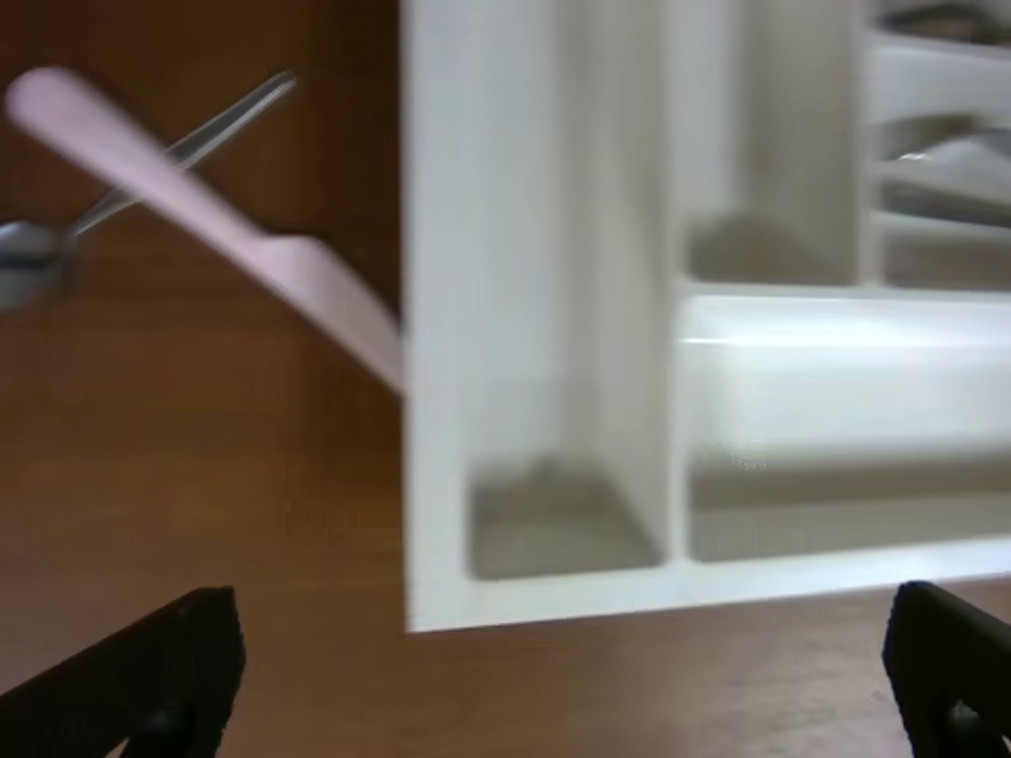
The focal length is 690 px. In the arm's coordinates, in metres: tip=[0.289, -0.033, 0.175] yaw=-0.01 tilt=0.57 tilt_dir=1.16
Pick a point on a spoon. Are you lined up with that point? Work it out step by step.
Spoon: pixel (7, 264)
Where the gripper would land: (464, 506)
Offset right in the image ≈ -0.157 m
Offset up in the image ≈ 0.081 m
Image right, in the arm's axes = (cos(yaw), sin(yaw)) = (cos(-0.01), sin(-0.01)) = (1.000, -0.010)
Image up, in the arm's axes = (-sin(yaw), cos(yaw)) = (0.010, 1.000)
Move = offset right * image right + offset up * image up = -0.157 * (1.000, -0.010) + 0.081 * (0.010, 1.000) = (-0.156, 0.083) m
New position = tip + move = (0.289, -0.033) + (-0.156, 0.083) = (0.133, 0.050) m
Distance to move = sqrt((-0.156)^2 + 0.083^2) = 0.177 m
Lined up (within 0.02 m)? 0.177 >= 0.02, so no
